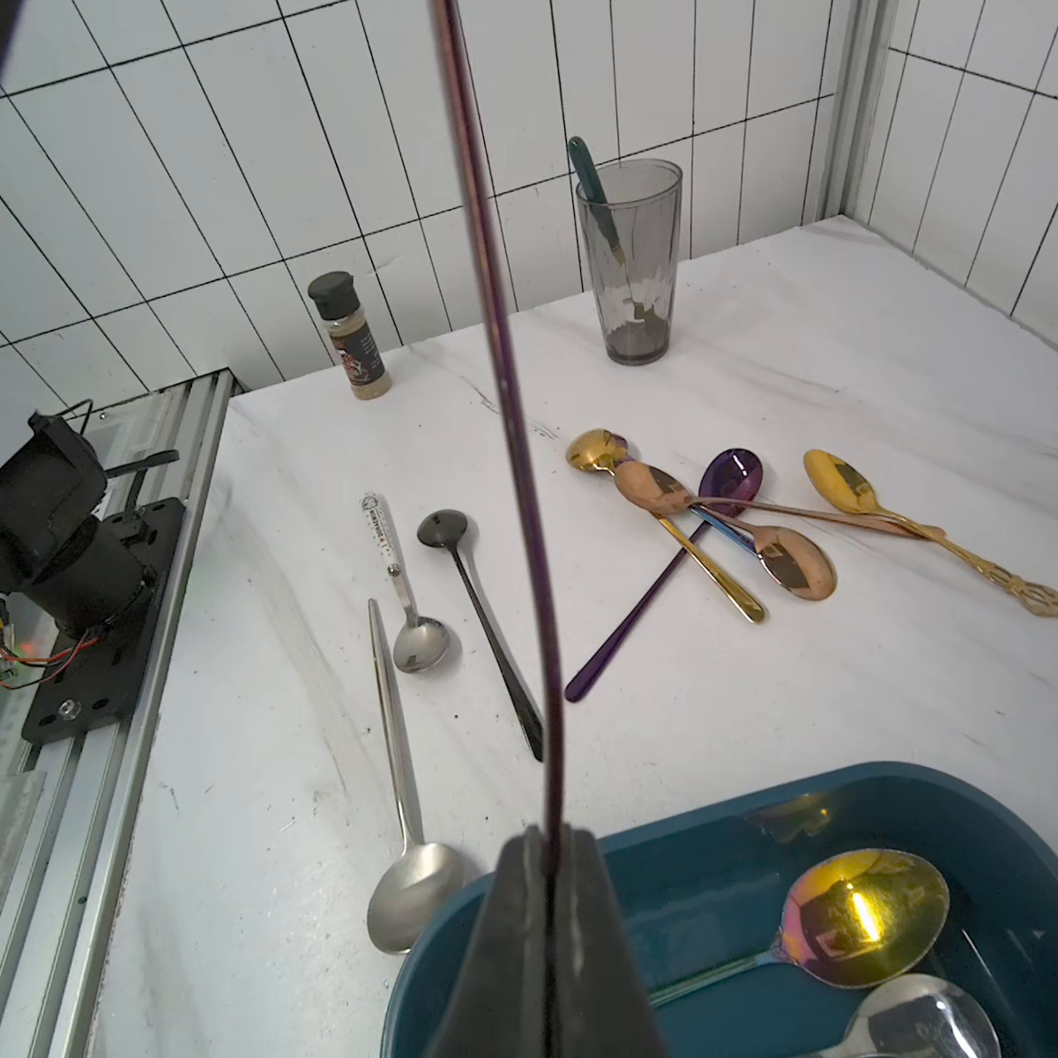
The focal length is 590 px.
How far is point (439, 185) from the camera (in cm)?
59.7
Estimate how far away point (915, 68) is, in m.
0.555
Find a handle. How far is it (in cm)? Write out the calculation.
Location: (734, 589)
Opposite edges: (660, 517), (762, 619)
Apparent span = √((762 - 660)² + (619 - 517)²) = 144 px
Real span ≈ 9.5 cm
Depth = focal length · real span / apparent span = 590 · 9.5 / 144 = 38.9 cm
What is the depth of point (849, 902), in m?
0.235
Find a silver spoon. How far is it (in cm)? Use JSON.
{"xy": [423, 641], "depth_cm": 37.4}
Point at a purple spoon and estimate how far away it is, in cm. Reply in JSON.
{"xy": [734, 472], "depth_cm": 41.3}
